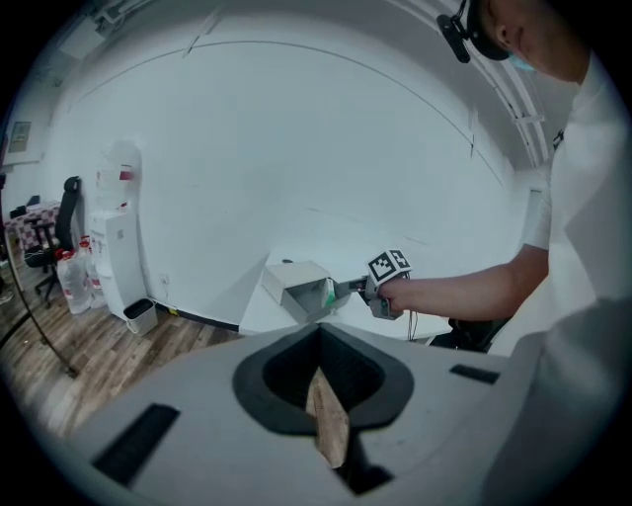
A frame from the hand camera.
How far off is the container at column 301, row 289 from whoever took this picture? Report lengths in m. Its depth is about 0.527 meters.
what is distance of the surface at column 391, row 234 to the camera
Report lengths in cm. Depth: 93.8 centimeters.
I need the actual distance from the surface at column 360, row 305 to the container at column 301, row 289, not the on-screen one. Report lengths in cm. I get 25.4 centimeters.
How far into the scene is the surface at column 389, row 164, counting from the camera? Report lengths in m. The surface at column 389, row 164 sits about 0.785 meters away.
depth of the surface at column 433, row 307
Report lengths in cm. It's 25.5 centimeters away.
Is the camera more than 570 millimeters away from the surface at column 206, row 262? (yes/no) Yes.
